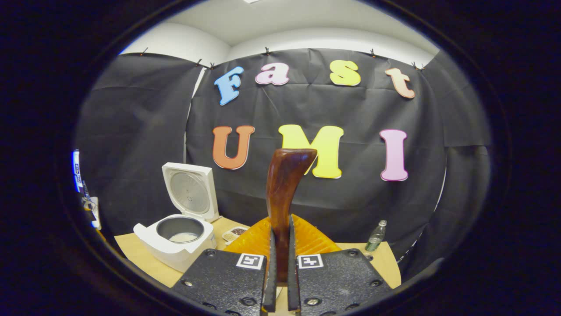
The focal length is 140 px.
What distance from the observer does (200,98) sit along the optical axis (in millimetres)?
950

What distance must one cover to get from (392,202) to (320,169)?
495 millimetres

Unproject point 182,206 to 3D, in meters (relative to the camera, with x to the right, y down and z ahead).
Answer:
(-0.430, 0.229, 0.470)

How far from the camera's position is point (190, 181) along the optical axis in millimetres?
427

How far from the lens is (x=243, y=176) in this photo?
807 mm

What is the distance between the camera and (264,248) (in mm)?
83

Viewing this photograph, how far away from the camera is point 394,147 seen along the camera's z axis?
22.52 inches

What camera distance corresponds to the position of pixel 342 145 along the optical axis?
688 millimetres

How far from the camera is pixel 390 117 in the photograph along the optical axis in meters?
0.600

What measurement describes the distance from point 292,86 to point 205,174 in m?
0.775

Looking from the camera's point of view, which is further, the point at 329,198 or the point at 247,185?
the point at 247,185

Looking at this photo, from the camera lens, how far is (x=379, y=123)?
2.053 feet

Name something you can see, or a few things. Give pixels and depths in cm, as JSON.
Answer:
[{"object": "bottle", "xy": [376, 237], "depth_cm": 37.2}]

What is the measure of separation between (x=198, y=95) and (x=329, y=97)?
1.077m

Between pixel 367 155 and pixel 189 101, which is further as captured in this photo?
pixel 189 101

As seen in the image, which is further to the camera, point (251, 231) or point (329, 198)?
point (329, 198)

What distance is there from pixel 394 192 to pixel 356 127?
18.59 inches

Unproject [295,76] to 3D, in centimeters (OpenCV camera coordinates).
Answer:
(10.0, -64.4, 79.0)
